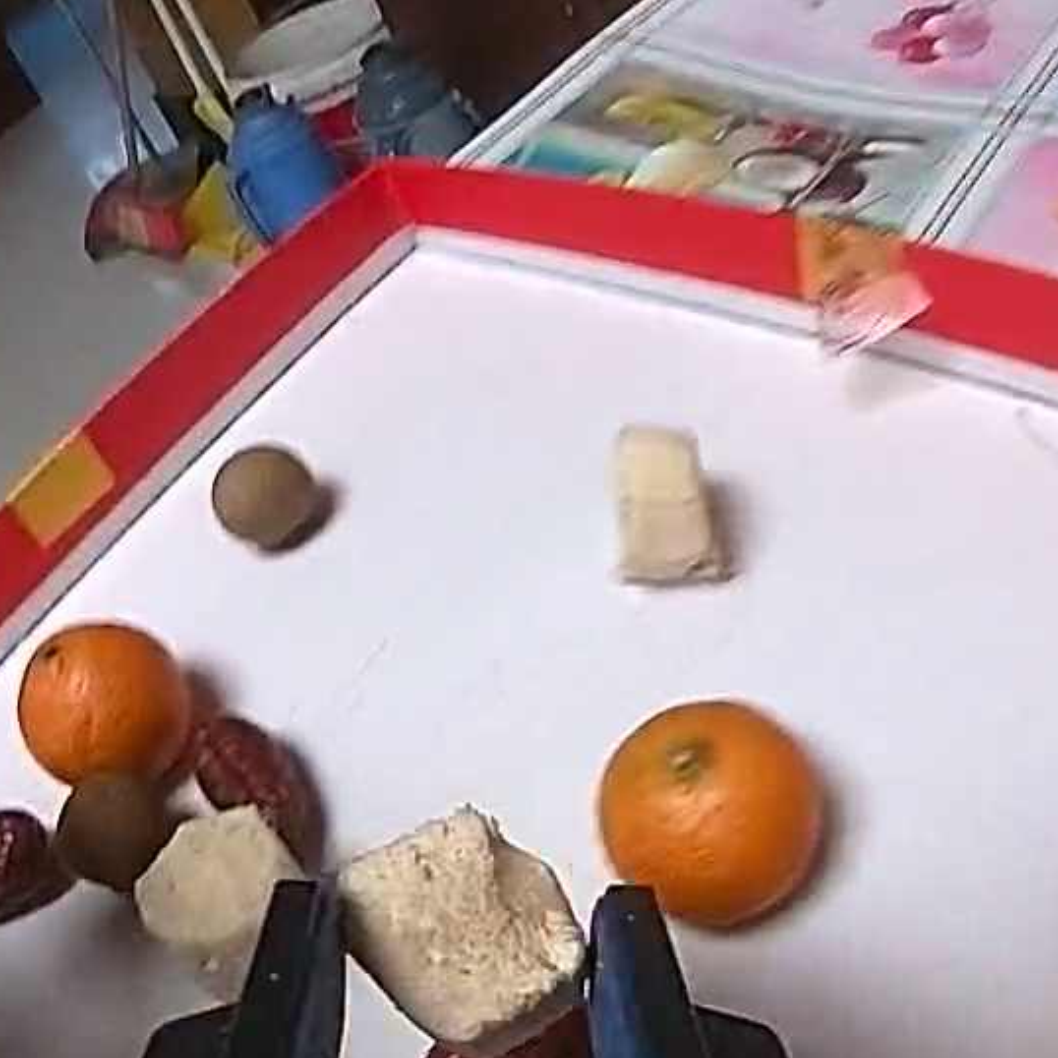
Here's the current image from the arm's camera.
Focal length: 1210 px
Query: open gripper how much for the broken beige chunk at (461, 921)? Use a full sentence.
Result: The broken beige chunk at (461, 921) is roughly 21 millimeters across.
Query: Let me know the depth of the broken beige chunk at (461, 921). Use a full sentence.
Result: The depth of the broken beige chunk at (461, 921) is 119 millimeters.
